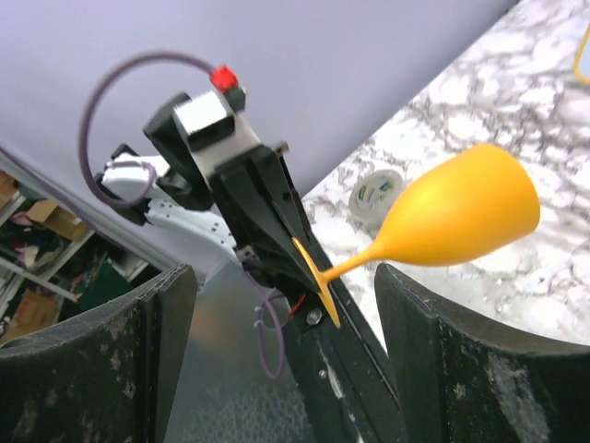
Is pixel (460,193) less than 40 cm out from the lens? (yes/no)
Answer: Yes
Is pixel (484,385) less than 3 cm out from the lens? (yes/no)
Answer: No
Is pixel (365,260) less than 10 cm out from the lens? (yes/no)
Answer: No
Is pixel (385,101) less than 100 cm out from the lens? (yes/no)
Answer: Yes
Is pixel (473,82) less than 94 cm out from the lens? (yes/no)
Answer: Yes
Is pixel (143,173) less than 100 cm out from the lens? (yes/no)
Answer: Yes
